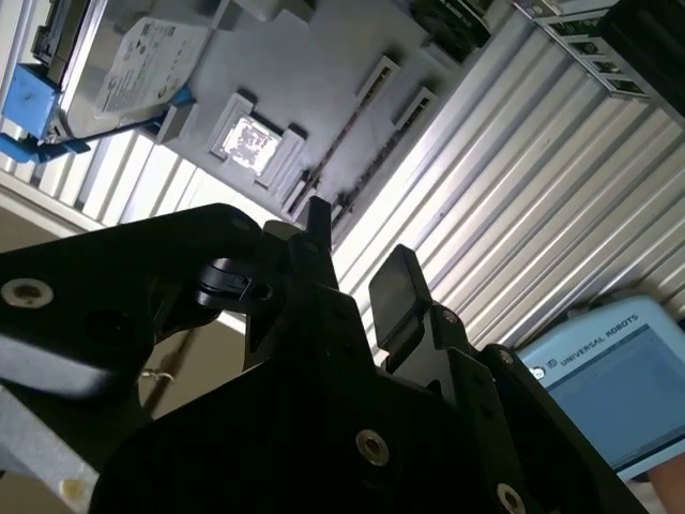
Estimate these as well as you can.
(1) Is the separation between the blue-edged pendant @ (610, 375) and the camera under 100 centimeters? (yes/no)
Solution: Yes
(2) Estimate the camera's range to point (84, 339). (in centimetres)
Solution: 6.3
(3) Distance to point (337, 266) exceeds distance to point (491, 66) by how much in centimetres?
Solution: 8.1
(4) Checking: how far is point (326, 228) from my camera right now in centimetres?
Solution: 12.6
